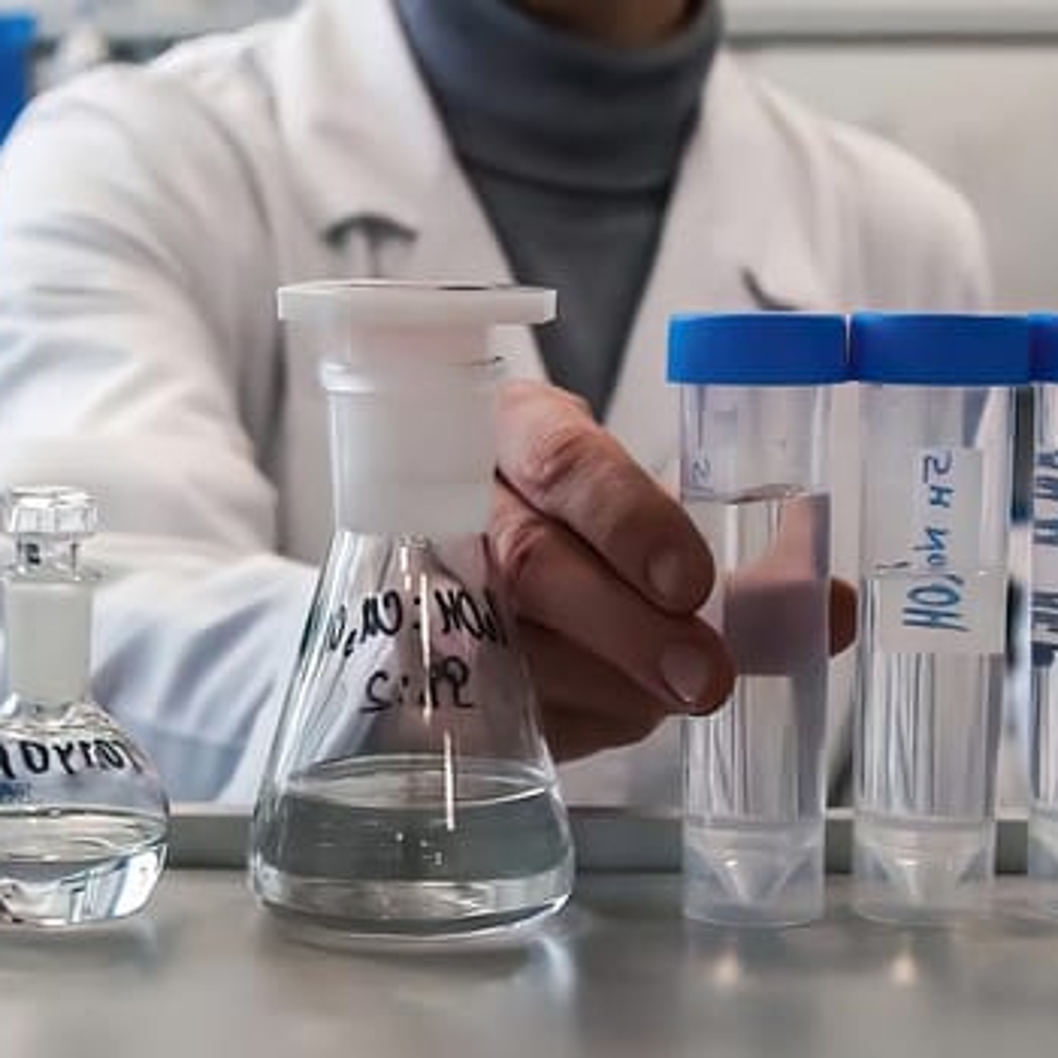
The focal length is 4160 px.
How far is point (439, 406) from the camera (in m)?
0.77
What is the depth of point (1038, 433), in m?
0.80
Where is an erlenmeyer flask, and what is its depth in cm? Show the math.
Pixel: (412, 648)
Edges: (406, 285), (412, 938)
Span in the image = √((412 - 406)² + (938 - 285)²) = 653 px
Physical span ≈ 12.4 cm
Depth = focal length × physical span / span in the image = 4160 × 12.4 / 653 = 79.0 cm
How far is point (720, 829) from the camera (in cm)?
80.4
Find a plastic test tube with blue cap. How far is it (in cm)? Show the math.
Pixel: (757, 606)
Edges: (757, 315), (757, 920)
Span in the image = 920 - 315 = 605 px
Physical span ≈ 11.7 cm
Depth = focal length × physical span / span in the image = 4160 × 11.7 / 605 = 80.4 cm
